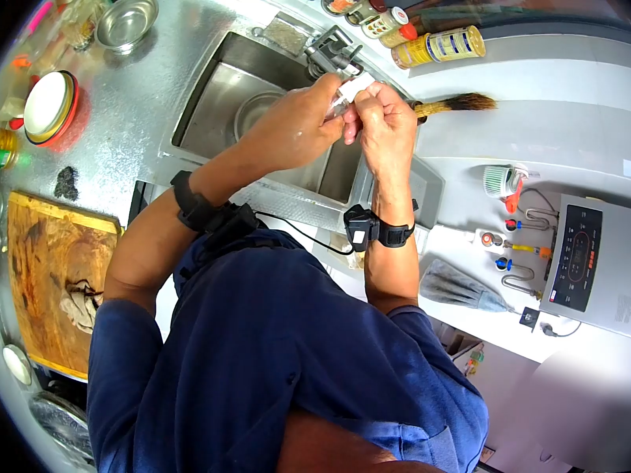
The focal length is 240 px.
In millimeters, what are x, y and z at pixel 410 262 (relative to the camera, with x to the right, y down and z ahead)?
(142, 40, 346)

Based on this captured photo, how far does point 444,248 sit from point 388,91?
811 mm

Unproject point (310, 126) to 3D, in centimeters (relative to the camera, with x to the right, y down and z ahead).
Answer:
(-0.6, -10.5, 21.4)

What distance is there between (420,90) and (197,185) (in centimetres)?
87.3

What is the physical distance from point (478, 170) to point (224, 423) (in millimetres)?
1020

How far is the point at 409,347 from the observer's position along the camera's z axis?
0.231 metres

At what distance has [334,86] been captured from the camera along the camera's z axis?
219mm

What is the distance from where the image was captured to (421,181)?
93.1 cm

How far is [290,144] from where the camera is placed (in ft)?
0.696

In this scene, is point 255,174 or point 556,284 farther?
point 556,284

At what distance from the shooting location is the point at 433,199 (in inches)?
36.14

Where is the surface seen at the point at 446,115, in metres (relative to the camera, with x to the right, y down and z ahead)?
(0.451, -0.423, 0.679)

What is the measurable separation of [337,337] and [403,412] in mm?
105

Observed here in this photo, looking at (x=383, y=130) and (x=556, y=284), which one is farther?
(x=556, y=284)

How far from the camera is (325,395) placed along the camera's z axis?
6.52 inches

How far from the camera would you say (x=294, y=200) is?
65.7 centimetres

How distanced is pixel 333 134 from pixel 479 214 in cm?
82.9

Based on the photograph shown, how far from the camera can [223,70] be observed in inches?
23.81

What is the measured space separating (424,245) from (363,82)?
0.878m

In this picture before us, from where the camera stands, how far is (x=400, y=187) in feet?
0.899
